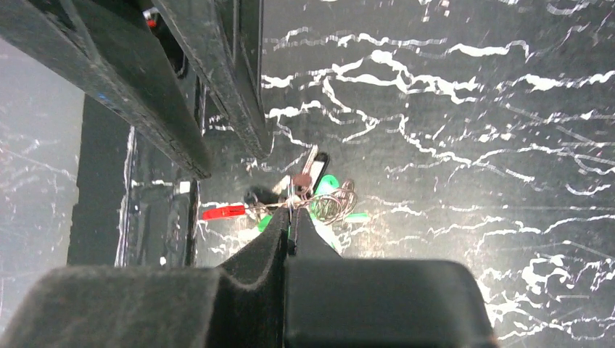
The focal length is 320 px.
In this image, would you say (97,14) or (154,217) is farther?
(154,217)

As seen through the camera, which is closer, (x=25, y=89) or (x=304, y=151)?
(x=304, y=151)

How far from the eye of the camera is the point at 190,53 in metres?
0.095

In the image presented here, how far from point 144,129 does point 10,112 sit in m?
0.346

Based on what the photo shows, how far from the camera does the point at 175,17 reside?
0.087 m

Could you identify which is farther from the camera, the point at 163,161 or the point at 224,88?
the point at 163,161

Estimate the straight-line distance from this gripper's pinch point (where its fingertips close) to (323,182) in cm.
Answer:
15.2

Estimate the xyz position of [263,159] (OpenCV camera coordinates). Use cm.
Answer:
(-4.4, -1.7, 31.3)

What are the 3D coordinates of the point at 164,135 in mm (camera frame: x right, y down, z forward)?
(-52, -15, 114)

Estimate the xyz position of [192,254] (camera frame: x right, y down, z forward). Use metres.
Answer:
(-0.112, 0.075, 0.304)

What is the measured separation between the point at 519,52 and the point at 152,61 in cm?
35.3

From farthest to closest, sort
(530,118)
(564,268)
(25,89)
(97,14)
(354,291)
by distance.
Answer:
(25,89), (530,118), (564,268), (97,14), (354,291)

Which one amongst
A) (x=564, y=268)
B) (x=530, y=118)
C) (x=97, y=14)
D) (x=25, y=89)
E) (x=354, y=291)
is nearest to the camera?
(x=354, y=291)

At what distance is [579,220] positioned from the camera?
293 millimetres

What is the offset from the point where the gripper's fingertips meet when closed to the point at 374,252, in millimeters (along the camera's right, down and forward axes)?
(70, 53, 147)

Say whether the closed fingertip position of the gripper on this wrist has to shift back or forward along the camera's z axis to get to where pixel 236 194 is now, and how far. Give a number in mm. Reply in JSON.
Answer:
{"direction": "forward", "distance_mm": 160}

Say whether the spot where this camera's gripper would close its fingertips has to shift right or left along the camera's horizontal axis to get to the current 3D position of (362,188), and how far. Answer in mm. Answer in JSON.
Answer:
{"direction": "right", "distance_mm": 60}

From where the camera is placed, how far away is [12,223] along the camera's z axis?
1.028 ft

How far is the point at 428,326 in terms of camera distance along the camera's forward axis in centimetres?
3.0

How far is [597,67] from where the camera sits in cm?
31.4

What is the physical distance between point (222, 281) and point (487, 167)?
325 mm

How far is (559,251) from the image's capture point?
290 mm

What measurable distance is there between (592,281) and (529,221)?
0.074 metres

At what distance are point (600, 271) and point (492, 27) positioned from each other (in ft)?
0.844

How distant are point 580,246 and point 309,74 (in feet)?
1.004

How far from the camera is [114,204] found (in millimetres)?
312

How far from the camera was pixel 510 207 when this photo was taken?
0.975 ft
